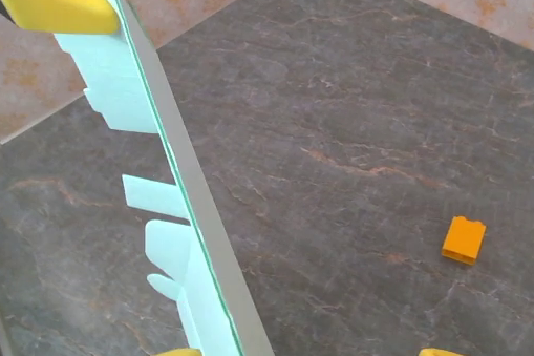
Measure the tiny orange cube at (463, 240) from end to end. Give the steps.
True span ≈ 4.2 cm
Endpoints: (457, 259), (470, 220)
Apparent span = √((470 - 457)² + (259 - 220)²) = 41 px
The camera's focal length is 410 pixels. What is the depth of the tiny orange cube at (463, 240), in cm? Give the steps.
Distance from the camera = focal length · true span / apparent span = 410 · 4.2 / 41 = 42.0 cm
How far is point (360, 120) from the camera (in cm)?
52.1
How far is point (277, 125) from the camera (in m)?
0.542
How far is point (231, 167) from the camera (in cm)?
51.6
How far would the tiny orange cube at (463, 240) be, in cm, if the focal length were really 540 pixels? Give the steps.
Distance from the camera = focal length · true span / apparent span = 540 · 4.2 / 41 = 55.3 cm
